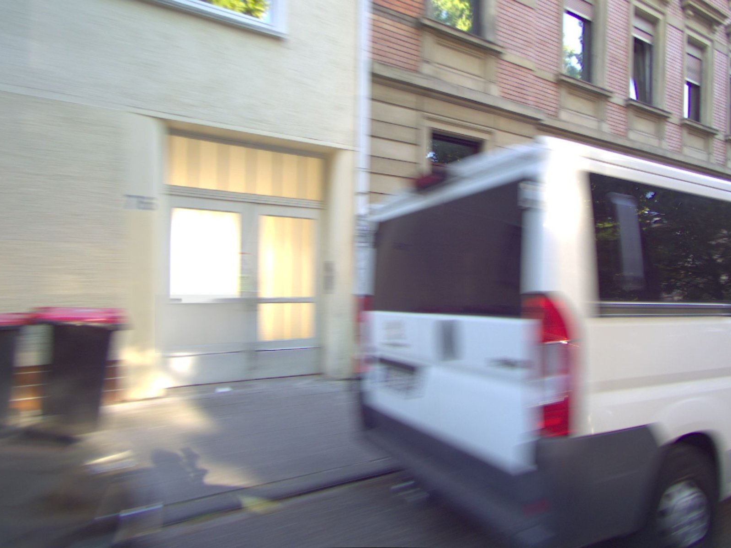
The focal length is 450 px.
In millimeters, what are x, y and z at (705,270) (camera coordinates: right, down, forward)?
(1802, -16, 2324)

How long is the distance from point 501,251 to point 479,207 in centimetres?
31

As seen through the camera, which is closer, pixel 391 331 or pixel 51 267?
pixel 391 331

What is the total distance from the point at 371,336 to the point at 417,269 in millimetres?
672

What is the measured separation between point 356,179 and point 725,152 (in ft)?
37.3

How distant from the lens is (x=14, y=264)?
4522 mm

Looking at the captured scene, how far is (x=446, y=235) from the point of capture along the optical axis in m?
2.68

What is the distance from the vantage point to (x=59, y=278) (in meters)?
4.71

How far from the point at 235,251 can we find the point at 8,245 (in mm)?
2294

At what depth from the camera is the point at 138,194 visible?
5059 millimetres

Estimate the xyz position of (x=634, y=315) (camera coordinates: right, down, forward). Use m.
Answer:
(1.29, 0.19, 2.11)

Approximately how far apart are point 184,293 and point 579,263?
4.92m

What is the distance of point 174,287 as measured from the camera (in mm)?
5642

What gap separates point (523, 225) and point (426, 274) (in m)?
0.83

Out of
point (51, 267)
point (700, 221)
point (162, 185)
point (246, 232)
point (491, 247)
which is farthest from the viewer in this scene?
point (246, 232)

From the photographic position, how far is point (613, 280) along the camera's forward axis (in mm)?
2036

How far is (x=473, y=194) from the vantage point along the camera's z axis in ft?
7.81

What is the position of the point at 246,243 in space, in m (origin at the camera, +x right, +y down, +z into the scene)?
(-1.57, -0.39, 6.01)

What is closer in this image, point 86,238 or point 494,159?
point 494,159

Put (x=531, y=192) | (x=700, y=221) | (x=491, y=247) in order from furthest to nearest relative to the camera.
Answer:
(x=700, y=221) → (x=491, y=247) → (x=531, y=192)

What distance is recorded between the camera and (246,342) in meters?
6.03

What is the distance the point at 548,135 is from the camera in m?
2.02

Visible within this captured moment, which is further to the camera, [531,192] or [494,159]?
[494,159]
